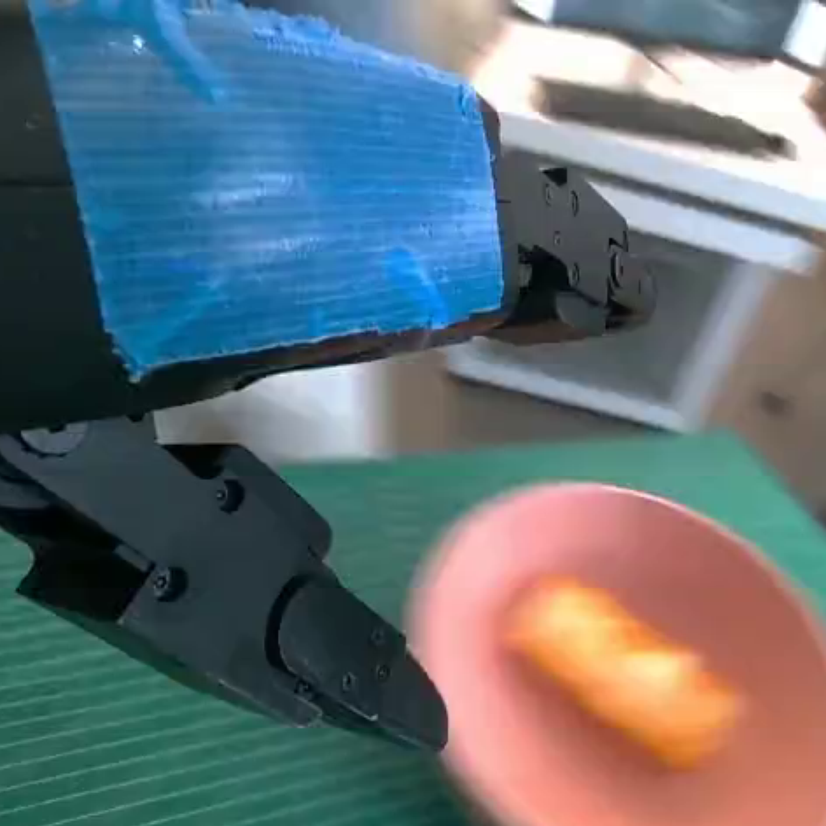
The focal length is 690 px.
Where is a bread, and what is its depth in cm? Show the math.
Pixel: (634, 678)
Edge pixels: (520, 598), (726, 740)
Size in the image = sqrt((726 - 520)**2 + (740 - 598)**2) = 250 px
Physical size ~ 12.0 cm
Distance = focal length * physical size / size in the image = 690 * 12.0 / 250 = 33.1 cm
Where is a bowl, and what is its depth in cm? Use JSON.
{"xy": [552, 774], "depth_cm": 30.6}
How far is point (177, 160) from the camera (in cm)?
5.4
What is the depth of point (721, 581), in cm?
37.3
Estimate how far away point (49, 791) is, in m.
0.287
